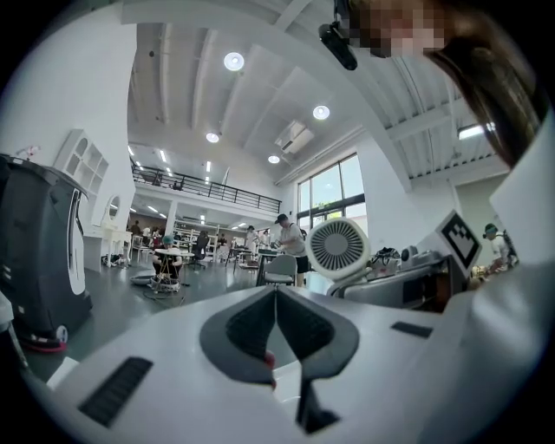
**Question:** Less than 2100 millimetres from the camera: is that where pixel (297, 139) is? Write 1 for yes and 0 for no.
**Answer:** 0

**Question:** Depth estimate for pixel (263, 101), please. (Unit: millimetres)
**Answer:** 3515 millimetres

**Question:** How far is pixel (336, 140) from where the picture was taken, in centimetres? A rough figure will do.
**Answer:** 372 centimetres

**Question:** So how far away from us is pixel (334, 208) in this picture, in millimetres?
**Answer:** 4332 millimetres

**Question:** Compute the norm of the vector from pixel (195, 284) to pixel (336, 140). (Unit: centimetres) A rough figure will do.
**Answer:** 547 centimetres

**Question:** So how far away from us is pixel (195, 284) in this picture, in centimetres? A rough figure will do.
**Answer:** 207 centimetres

